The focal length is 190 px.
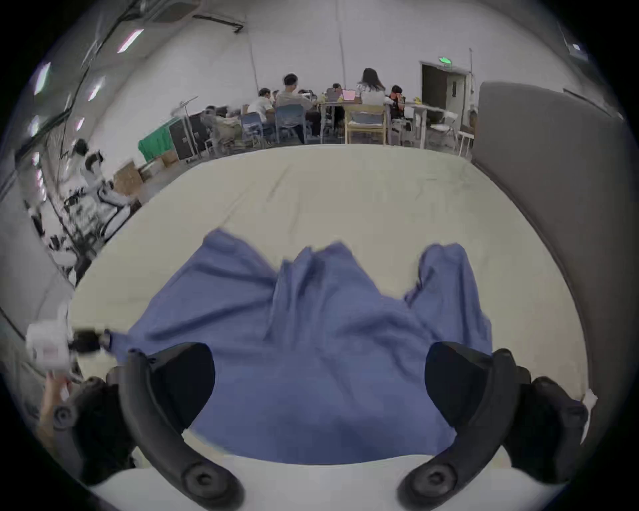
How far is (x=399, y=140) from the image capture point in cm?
294.4

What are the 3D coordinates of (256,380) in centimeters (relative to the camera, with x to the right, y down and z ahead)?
(-8.9, 17.7, 22.3)

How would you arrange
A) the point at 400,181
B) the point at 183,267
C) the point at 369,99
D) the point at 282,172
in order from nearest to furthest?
the point at 183,267, the point at 400,181, the point at 282,172, the point at 369,99

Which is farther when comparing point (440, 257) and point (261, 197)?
point (261, 197)

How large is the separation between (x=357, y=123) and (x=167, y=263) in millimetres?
2643

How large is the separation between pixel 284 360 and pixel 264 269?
183 mm

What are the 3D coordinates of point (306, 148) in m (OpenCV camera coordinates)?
(-0.076, -0.638, 1.009)

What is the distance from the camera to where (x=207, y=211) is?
0.584m

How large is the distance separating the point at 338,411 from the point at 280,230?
0.386 m

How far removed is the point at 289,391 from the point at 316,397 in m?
0.038

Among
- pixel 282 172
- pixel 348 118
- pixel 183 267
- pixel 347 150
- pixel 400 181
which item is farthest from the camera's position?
pixel 348 118

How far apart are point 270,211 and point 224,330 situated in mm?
346

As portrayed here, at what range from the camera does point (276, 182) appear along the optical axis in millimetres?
662

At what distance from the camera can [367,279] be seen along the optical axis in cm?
31.5

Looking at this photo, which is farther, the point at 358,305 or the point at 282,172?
the point at 282,172

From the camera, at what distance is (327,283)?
0.317 meters

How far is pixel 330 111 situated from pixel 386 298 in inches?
153.88

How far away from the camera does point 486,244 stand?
34.6 centimetres

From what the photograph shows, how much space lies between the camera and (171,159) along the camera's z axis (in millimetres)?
5206

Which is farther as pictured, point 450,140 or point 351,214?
point 450,140

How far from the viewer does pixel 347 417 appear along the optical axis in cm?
18.0

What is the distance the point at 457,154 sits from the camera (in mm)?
2599

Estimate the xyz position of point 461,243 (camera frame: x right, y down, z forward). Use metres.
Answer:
(0.326, -0.029, 0.358)
